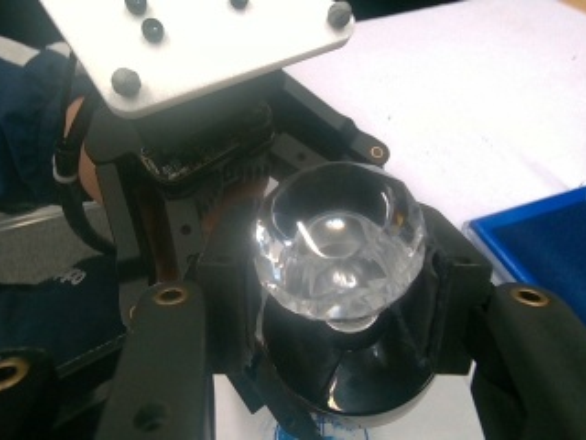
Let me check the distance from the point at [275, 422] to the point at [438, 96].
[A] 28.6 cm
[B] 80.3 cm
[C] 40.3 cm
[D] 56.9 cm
A
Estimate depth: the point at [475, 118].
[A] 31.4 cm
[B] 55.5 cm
A
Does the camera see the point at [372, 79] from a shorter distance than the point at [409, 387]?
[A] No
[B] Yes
A
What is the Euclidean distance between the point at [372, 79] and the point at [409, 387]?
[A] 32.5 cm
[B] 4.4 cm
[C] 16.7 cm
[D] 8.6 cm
A
